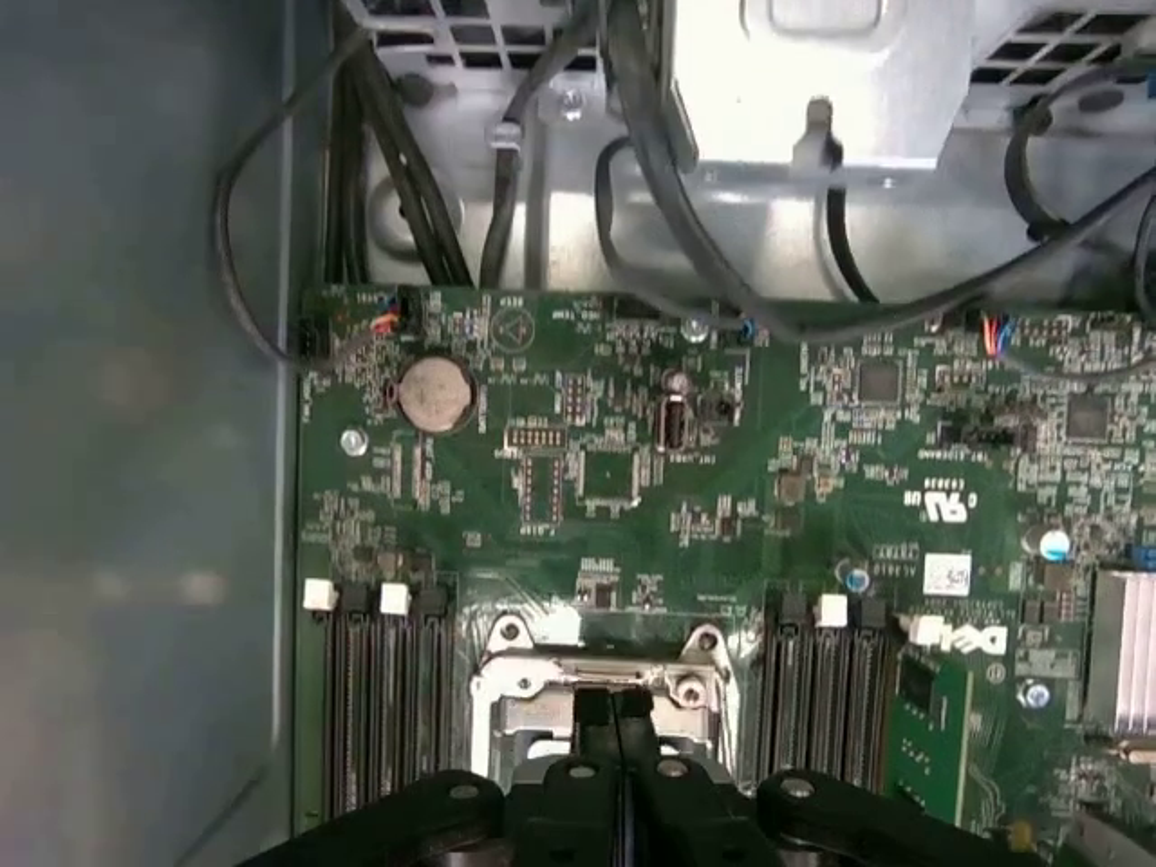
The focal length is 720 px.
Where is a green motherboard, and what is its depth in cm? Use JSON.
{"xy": [591, 459], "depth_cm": 20.1}
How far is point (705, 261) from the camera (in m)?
0.148
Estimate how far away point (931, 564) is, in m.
0.200
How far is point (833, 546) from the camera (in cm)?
20.0
